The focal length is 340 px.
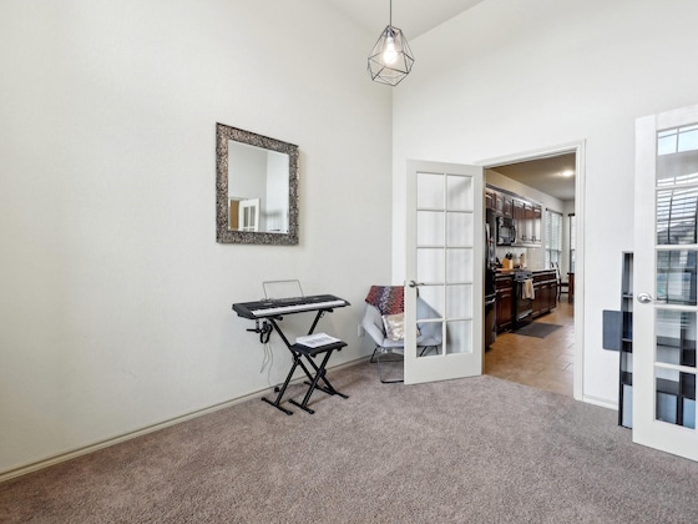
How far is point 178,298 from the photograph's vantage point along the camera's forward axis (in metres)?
2.48

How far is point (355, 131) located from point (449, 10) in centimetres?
152

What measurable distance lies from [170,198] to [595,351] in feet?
11.3

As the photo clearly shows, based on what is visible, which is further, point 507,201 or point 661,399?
point 507,201

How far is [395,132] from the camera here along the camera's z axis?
13.3 ft

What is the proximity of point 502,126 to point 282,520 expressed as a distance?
135 inches

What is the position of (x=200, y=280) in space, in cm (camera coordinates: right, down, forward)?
(-111, 14, 257)

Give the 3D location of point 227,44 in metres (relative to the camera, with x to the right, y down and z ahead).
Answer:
(-0.95, -1.71, 2.68)

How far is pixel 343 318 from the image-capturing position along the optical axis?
3579 millimetres

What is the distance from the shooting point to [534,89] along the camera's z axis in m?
2.93

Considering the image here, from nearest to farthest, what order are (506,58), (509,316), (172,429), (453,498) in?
(453,498) < (172,429) < (506,58) < (509,316)

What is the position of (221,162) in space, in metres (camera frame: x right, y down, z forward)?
(-0.98, -0.76, 2.63)

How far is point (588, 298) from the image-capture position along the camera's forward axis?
8.69 feet

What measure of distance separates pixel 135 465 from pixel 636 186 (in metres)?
3.48

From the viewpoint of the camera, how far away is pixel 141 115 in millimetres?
2297

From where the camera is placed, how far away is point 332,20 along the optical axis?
340 cm

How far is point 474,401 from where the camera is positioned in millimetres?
2728

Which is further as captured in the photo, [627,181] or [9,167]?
[627,181]

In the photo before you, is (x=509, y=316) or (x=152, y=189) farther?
(x=509, y=316)

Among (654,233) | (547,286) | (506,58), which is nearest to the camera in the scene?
(654,233)

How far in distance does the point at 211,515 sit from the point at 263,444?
59cm

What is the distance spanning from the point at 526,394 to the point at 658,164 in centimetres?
197

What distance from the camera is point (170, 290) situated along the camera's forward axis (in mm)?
2437
